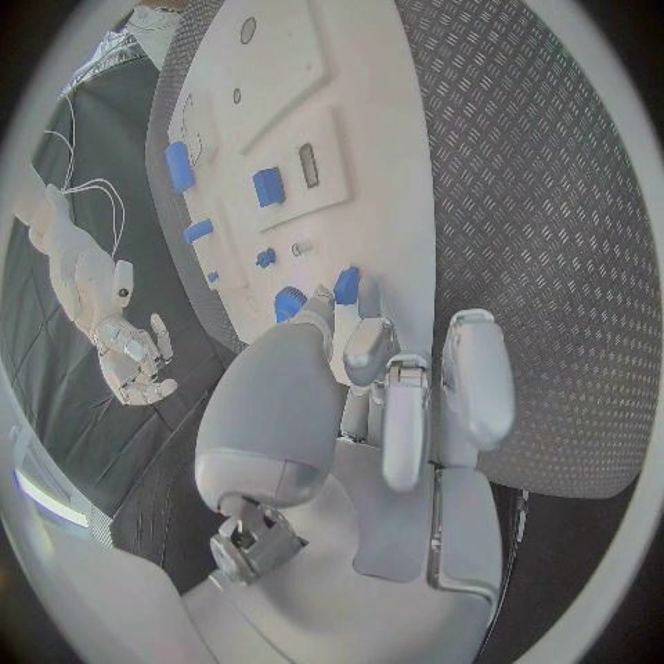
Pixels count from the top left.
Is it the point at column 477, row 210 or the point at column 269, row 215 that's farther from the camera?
The point at column 269, row 215
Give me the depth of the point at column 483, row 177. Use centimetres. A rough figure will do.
7 centimeters
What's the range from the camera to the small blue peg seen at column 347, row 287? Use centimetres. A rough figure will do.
13 centimeters
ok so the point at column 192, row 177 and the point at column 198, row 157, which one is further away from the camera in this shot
The point at column 192, row 177
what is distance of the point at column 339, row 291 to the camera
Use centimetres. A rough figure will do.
13 centimeters
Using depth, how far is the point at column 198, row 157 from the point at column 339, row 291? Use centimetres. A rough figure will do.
21 centimeters
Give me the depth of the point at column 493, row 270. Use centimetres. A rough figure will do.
9 centimeters
